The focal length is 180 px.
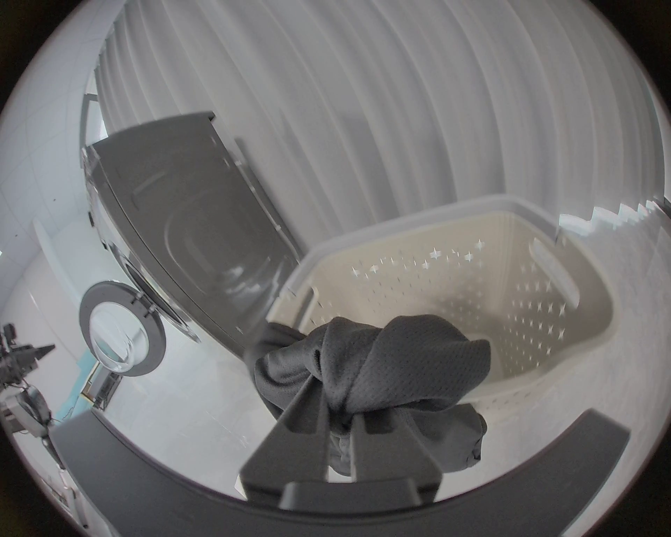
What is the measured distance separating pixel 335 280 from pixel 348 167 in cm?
46.1

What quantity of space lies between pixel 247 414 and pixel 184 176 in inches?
29.42

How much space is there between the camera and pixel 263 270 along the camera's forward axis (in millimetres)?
517

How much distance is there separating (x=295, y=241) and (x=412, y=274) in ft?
1.712

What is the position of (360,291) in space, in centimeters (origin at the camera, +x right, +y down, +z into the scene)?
(5.4, 5.1, 39.3)

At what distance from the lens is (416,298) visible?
37.2cm

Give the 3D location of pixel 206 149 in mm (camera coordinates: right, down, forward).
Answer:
(-363, -330, 382)

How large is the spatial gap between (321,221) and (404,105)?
534 mm

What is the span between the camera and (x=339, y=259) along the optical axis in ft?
1.155

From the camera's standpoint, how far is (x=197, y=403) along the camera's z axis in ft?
1.902

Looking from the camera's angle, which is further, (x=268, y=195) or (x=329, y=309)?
(x=268, y=195)

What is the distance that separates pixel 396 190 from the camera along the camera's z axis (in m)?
0.547

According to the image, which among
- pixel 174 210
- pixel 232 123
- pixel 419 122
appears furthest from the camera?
pixel 232 123

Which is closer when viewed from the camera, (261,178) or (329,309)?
(329,309)

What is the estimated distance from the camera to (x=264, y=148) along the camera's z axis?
0.587 m

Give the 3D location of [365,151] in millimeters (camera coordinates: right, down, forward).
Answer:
(96, -388, 539)

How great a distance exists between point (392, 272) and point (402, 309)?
11.3 centimetres

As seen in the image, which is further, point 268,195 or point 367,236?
point 268,195

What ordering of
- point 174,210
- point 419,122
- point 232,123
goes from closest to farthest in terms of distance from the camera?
point 174,210
point 419,122
point 232,123

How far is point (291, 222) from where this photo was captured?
734 millimetres

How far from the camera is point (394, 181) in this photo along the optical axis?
1.738 feet

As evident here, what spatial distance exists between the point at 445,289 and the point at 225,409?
84.8 centimetres

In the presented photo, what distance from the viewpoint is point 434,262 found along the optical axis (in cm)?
30.8
